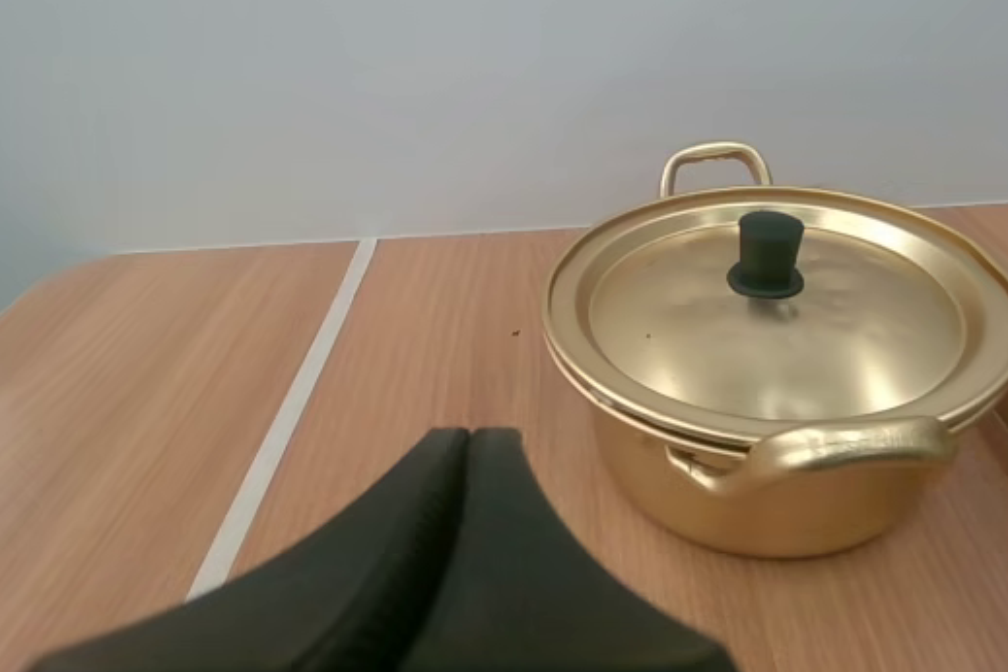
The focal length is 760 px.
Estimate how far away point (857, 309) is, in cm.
26.2
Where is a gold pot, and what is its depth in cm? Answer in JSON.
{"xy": [783, 352], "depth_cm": 24.6}
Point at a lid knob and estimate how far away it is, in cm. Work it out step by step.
Location: (766, 274)
Opposite edges: (766, 210), (766, 298)
Apparent span = 298 − 210 = 88 px
Actual span ≈ 3.1 cm
Depth = focal length × actual span / apparent span = 760 × 3.1 / 88 = 26.8 cm
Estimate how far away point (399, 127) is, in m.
0.464
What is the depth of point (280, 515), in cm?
29.8
